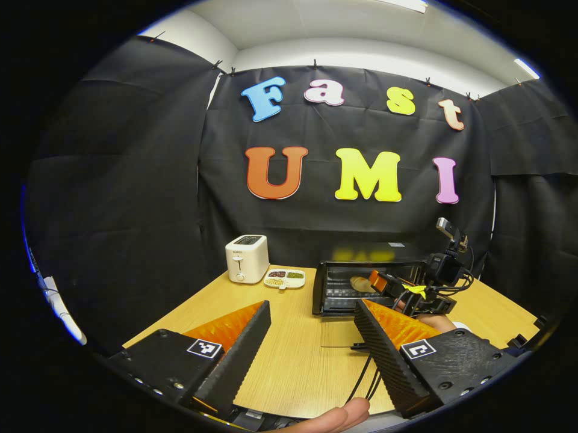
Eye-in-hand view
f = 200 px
Where along the depth axis is the point at 425,130, counting from the camera in millimeters? A rough figure will do. 744 mm.
What distance separates the point at 401,151 from the camera in millimeters? A rough figure will do. 819 mm.
The point at 238,282 — depth in millimeters? A rough figure will do. 668 mm.
Tell me which of the point at 376,256 and the point at 256,151 sits nearer to the lens. The point at 376,256.
Please estimate how far the point at 261,113 lies from the point at 238,282. Use millimeters. A rough figure will do. 951 mm.
